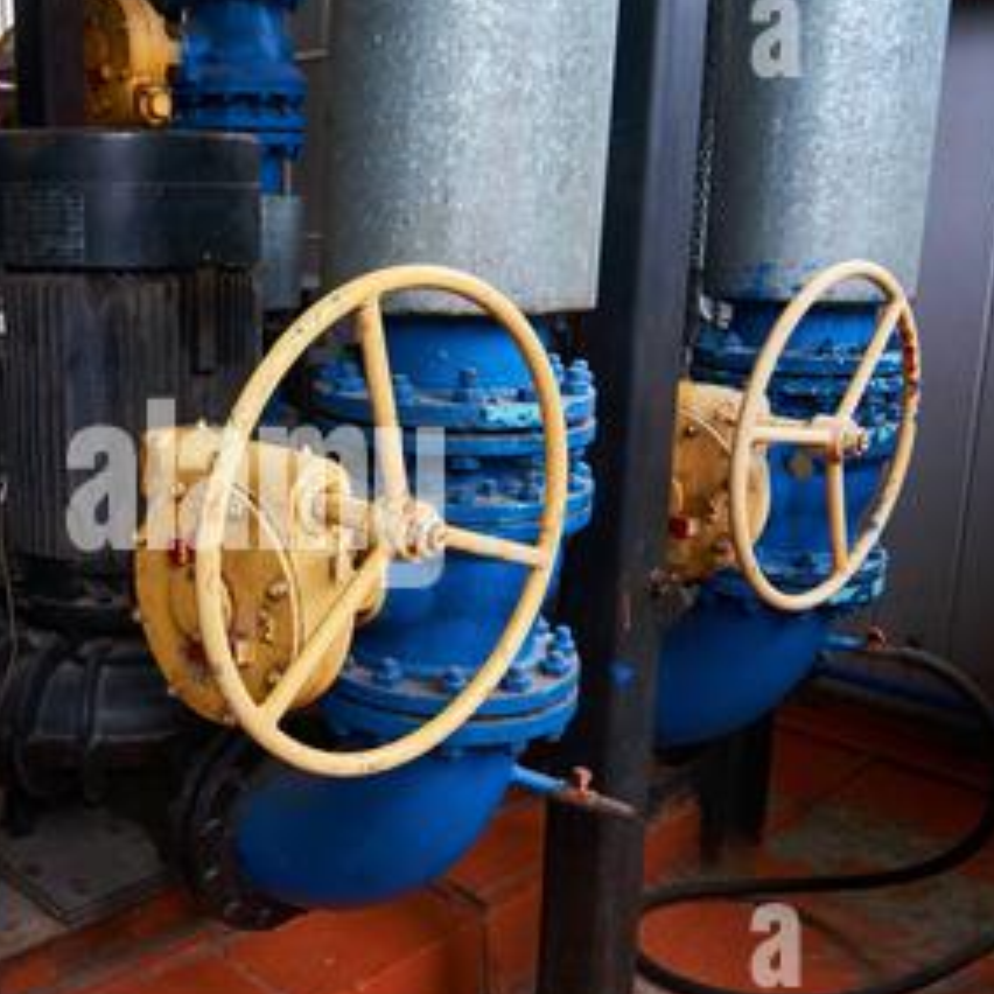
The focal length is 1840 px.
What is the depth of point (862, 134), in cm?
250.2
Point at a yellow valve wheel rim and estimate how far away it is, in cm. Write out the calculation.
Pixel: (386, 526)
Endpoints: (313, 771), (442, 267)
Apparent size = √((442 − 313)² + (771 − 267)²) = 520 px
Real size ≈ 47.4 cm
Distance = focal length × real size / apparent size = 1840 × 47.4 / 520 = 167.7 cm
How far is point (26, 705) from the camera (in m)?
2.175
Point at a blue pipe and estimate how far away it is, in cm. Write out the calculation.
Pixel: (432, 645)
Endpoints: (362, 904), (509, 337)
Apparent size = √((509 − 362)² + (904 − 337)²) = 586 px
Real size ≈ 65.2 cm
Distance = focal length × real size / apparent size = 1840 × 65.2 / 586 = 204.7 cm
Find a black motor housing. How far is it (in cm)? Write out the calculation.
Pixel: (68, 369)
Endpoints: (40, 796), (131, 138)
Apparent size = √((131 − 40)² + (796 − 138)²) = 664 px
Real size ≈ 75.4 cm
Distance = focal length × real size / apparent size = 1840 × 75.4 / 664 = 208.9 cm
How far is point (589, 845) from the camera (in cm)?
226.7
